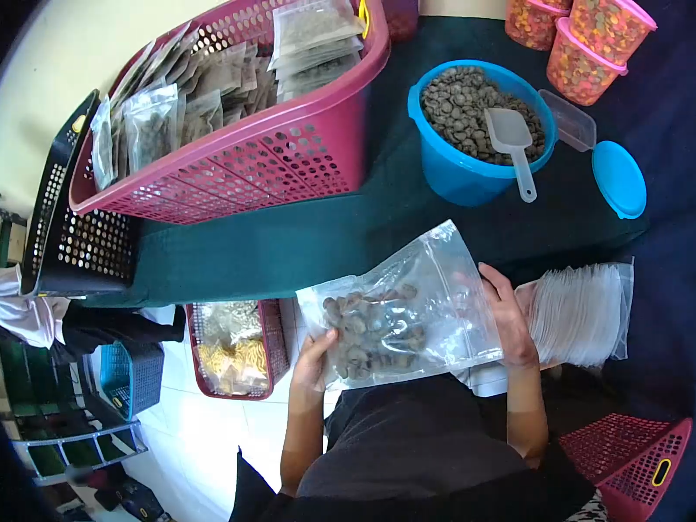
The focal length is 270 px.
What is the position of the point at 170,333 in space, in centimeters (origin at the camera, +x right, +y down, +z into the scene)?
(-117.0, 47.6, 141.4)

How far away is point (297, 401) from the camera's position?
1.027 ft

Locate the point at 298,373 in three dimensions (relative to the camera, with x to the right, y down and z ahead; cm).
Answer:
(-6.3, 13.8, 30.6)

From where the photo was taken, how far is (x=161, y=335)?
1402 millimetres

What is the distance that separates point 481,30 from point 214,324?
60.16 inches

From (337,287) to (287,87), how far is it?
0.31m

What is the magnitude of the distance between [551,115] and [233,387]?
1283mm

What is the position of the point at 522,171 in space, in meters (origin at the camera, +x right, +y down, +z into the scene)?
(0.198, -0.103, 0.245)

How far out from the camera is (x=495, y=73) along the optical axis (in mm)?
294

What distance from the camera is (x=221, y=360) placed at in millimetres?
966

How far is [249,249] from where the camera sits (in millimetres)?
517

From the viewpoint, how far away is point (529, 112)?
0.29m

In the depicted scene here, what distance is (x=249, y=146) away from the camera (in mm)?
251

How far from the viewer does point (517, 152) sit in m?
0.25

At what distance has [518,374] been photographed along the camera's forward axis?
0.26 meters
